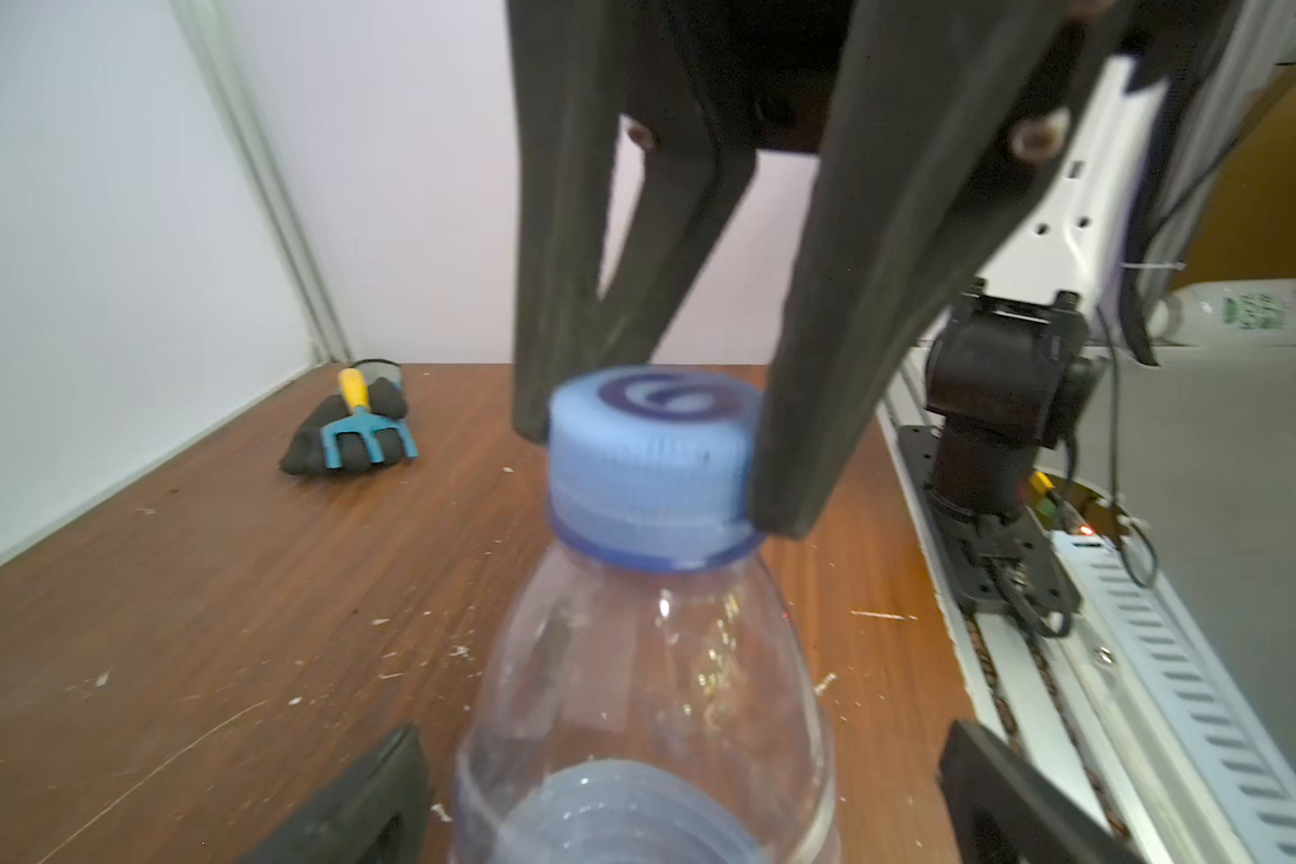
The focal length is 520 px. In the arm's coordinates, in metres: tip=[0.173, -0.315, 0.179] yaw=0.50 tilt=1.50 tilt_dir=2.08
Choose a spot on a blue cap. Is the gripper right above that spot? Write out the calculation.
Blue cap: pixel (654, 452)
Going straight down, the gripper lands at: (675, 737)
Gap right in the picture: about 0.003 m
Gap up in the picture: about -0.001 m
Picture right, in the arm's axes = (cos(yaw), sin(yaw)) = (cos(0.50), sin(0.50)) = (0.878, 0.479)
Picture up, in the arm's axes = (-sin(yaw), cos(yaw)) = (-0.479, 0.878)
Move = gap right * picture right + gap up * picture up = 0.003 * (0.878, 0.479) + (-0.001) * (-0.479, 0.878) = (0.003, 0.001) m
Goal = tip + move = (0.173, -0.315) + (0.003, 0.001) = (0.176, -0.314) m
Length of the move = sqrt(0.003^2 + 0.001^2) = 0.003 m
Lined up (within 0.02 m)? 0.003 < 0.02, so yes
